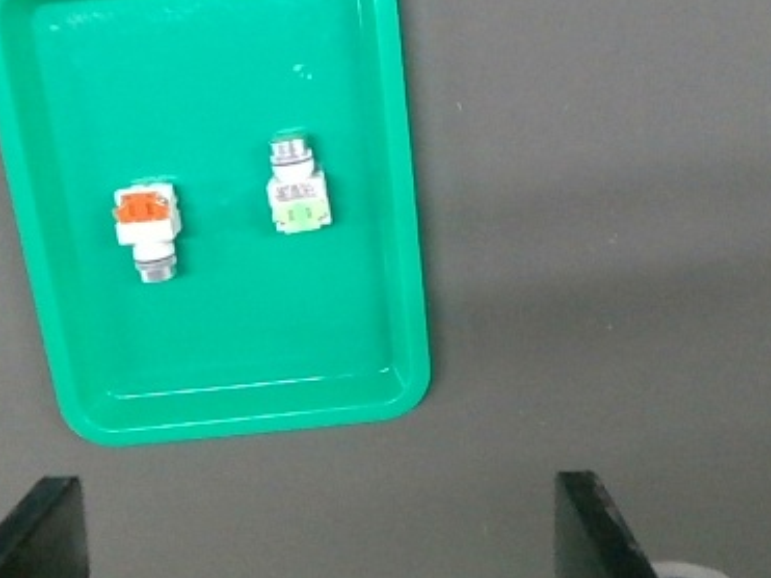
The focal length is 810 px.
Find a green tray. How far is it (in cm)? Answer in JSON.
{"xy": [144, 67], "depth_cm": 53.5}
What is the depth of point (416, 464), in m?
0.61
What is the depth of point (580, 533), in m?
0.13
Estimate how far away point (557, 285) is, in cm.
58.0
